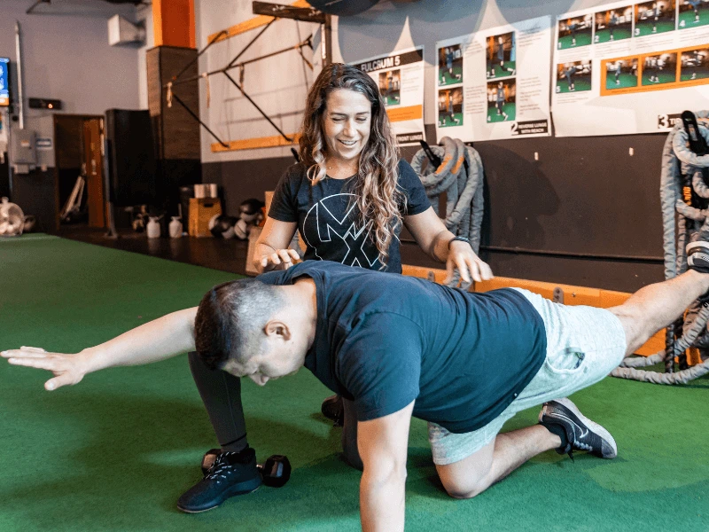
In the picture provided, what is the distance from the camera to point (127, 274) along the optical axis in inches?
227

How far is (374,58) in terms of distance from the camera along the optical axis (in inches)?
215

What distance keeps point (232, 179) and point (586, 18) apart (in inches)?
222

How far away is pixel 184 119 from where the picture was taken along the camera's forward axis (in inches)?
369

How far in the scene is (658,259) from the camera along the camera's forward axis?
3.65 m

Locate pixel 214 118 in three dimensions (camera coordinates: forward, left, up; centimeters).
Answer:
(902, 187, 198)

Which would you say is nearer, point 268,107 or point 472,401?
point 472,401

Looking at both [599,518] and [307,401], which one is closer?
[599,518]

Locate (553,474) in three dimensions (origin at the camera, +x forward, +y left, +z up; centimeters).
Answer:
(190, -56, -59)

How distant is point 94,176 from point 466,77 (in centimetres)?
909

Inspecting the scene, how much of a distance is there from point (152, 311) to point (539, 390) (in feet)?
10.1

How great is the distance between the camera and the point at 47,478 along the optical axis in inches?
75.6

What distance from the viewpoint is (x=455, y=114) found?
478 centimetres

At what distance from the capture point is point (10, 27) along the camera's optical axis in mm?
10242

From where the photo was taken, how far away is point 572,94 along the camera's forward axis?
3984mm

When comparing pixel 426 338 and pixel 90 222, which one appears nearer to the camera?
pixel 426 338

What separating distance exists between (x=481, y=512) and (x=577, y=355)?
1.54 ft

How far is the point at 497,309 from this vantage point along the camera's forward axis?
1.48 metres

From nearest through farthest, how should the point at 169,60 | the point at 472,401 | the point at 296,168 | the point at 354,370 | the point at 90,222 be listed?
the point at 354,370, the point at 472,401, the point at 296,168, the point at 169,60, the point at 90,222

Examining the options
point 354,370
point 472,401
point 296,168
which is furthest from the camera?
point 296,168

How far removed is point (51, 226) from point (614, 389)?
10.5m

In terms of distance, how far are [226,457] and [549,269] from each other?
9.61ft

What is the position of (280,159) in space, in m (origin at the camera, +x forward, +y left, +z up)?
(7.59, 0.84, 1.21)
